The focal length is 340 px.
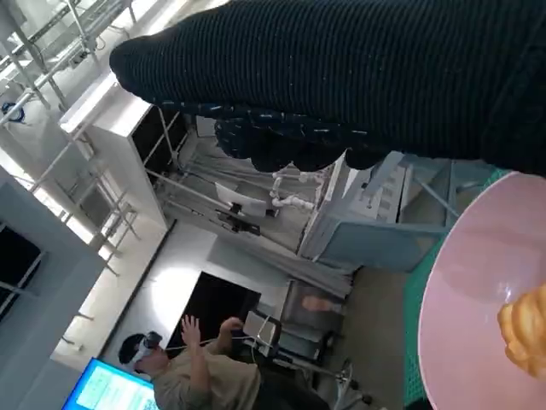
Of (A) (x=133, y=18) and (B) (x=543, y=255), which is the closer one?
(B) (x=543, y=255)

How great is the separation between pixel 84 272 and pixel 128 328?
1.159 metres

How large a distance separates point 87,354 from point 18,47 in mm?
3030

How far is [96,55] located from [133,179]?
1.213 m

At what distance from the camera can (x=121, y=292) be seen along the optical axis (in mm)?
3952

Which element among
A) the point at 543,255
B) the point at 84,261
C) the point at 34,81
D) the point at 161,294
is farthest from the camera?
the point at 161,294

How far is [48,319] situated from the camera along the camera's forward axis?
9.006 ft

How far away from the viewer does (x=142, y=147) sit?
3.739m

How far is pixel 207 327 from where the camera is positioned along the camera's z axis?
12.031 feet

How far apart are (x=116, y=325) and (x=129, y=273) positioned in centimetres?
58.6

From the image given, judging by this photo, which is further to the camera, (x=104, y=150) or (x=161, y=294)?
(x=161, y=294)

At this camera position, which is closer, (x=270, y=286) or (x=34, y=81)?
(x=34, y=81)

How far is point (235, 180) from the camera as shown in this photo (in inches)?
179.94

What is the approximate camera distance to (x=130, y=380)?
2559 millimetres

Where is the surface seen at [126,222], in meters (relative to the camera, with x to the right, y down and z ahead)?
(-1.703, 0.219, 4.013)

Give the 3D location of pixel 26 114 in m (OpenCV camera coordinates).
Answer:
(-1.631, -0.591, 2.272)

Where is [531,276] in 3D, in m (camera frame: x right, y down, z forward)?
(0.228, 0.064, 0.301)

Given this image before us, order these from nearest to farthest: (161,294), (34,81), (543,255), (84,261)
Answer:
(543,255) < (34,81) < (84,261) < (161,294)

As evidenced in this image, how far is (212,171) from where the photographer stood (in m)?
4.625

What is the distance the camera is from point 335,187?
2.976 m

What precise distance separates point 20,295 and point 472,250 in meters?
3.341

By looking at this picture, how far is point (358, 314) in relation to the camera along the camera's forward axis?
3.411 meters

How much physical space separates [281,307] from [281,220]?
1.060m
